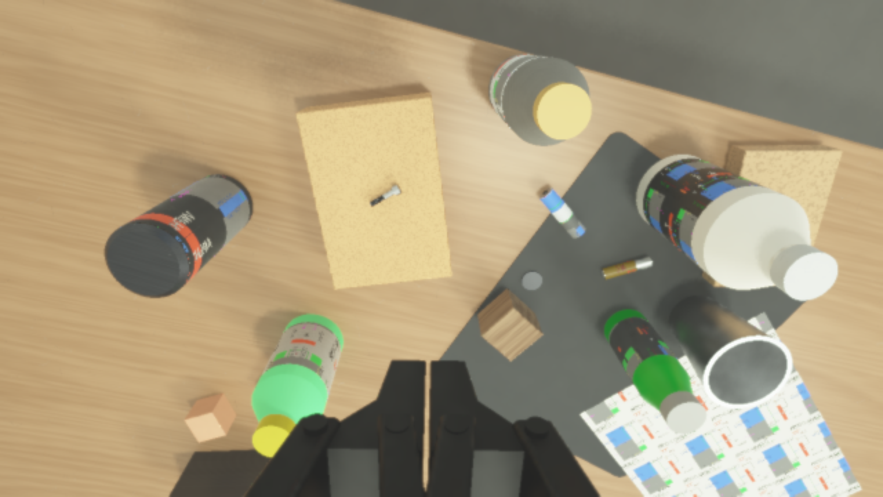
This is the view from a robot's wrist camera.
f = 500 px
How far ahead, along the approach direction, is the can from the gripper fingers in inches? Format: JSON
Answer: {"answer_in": 8.0}
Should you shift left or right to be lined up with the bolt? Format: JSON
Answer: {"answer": "left"}
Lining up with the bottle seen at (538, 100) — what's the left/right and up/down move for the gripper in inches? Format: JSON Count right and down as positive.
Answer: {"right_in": 2.3, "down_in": -1.8}
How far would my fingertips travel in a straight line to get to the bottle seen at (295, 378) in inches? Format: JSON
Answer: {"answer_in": 12.2}
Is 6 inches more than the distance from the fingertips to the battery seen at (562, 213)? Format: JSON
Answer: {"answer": false}
